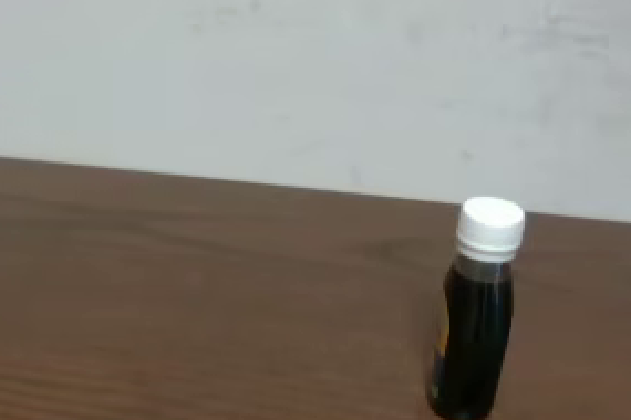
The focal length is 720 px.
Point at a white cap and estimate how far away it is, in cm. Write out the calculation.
Location: (490, 217)
Opposite edges: (460, 223), (521, 236)
Size in the image = sqrt((521 - 460)^2 + (236 - 223)^2) = 62 px
Actual size ≈ 2.8 cm
Depth = focal length * actual size / size in the image = 720 * 2.8 / 62 = 32.5 cm
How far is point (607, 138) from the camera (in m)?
0.56
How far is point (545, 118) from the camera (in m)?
0.56
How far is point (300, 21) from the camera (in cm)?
54.3
